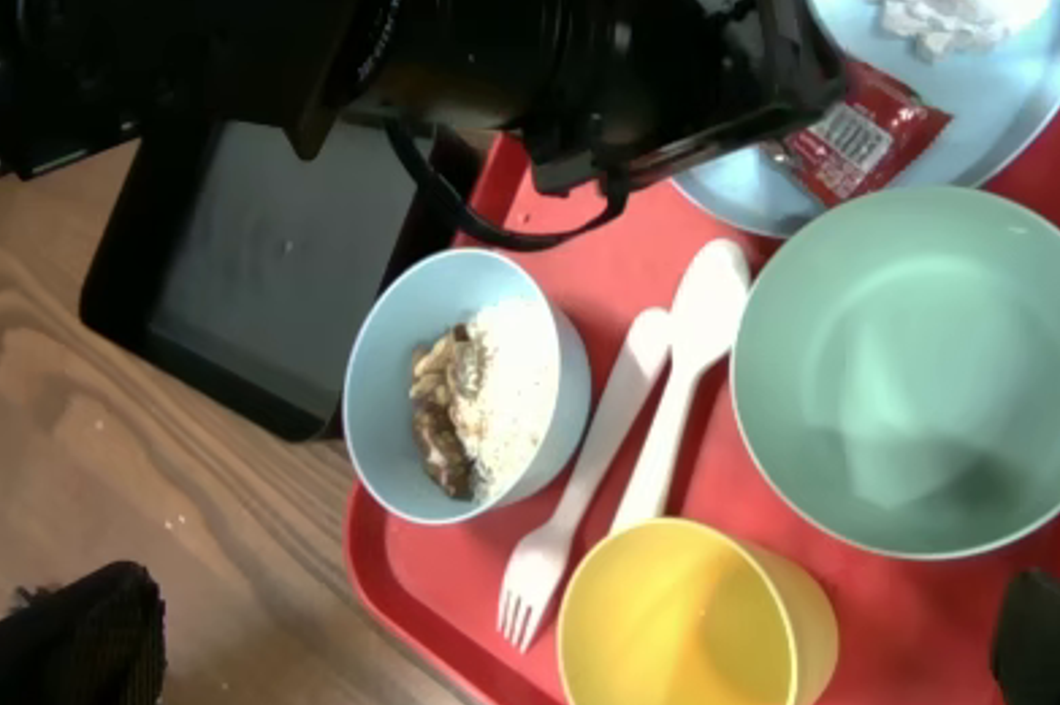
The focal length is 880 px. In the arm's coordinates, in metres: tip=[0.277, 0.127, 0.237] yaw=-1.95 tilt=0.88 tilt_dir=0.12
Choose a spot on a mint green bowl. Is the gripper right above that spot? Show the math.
Mint green bowl: at (931, 348)
Where the gripper would land: (940, 586)
Offset right in the image ≈ 0.006 m
Offset up in the image ≈ 0.081 m
Image right, in the arm's axes = (cos(yaw), sin(yaw)) = (cos(-1.95), sin(-1.95)) = (-0.370, -0.929)
Image up, in the arm's axes = (-sin(yaw), cos(yaw)) = (0.929, -0.370)
Move = offset right * image right + offset up * image up = 0.006 * (-0.370, -0.929) + 0.081 * (0.929, -0.370) = (0.073, -0.036) m
Target = tip + move = (0.277, 0.127) + (0.073, -0.036) = (0.350, 0.091) m
Length of the move = sqrt(0.073^2 + (-0.036)^2) = 0.081 m
Lined up (within 0.02 m)? 0.081 >= 0.02, so no
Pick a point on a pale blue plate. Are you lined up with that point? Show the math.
Pale blue plate: at (1004, 88)
Where the gripper would land: (940, 586)
Offset right in the image ≈ 0.043 m
Offset up in the image ≈ 0.178 m
Image right, in the arm's axes = (cos(yaw), sin(yaw)) = (cos(-1.95), sin(-1.95)) = (-0.370, -0.929)
Image up, in the arm's axes = (-sin(yaw), cos(yaw)) = (0.929, -0.370)
Move = offset right * image right + offset up * image up = 0.043 * (-0.370, -0.929) + 0.178 * (0.929, -0.370) = (0.149, -0.106) m
Target = tip + move = (0.277, 0.127) + (0.149, -0.106) = (0.426, 0.021) m
Length of the move = sqrt(0.149^2 + (-0.106)^2) = 0.183 m
Lined up (within 0.02 m)? 0.183 >= 0.02, so no
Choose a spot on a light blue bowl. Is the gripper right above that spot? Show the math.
Light blue bowl: at (462, 280)
Where the gripper would land: (940, 586)
Offset right in the image ≈ -0.188 m
Offset up in the image ≈ 0.132 m
Image right, in the arm's axes = (cos(yaw), sin(yaw)) = (cos(-1.95), sin(-1.95)) = (-0.370, -0.929)
Image up, in the arm's axes = (-sin(yaw), cos(yaw)) = (0.929, -0.370)
Move = offset right * image right + offset up * image up = -0.188 * (-0.370, -0.929) + 0.132 * (0.929, -0.370) = (0.192, 0.126) m
Target = tip + move = (0.277, 0.127) + (0.192, 0.126) = (0.469, 0.253) m
Length of the move = sqrt(0.192^2 + 0.126^2) = 0.230 m
Lined up (within 0.02 m)? 0.230 >= 0.02, so no
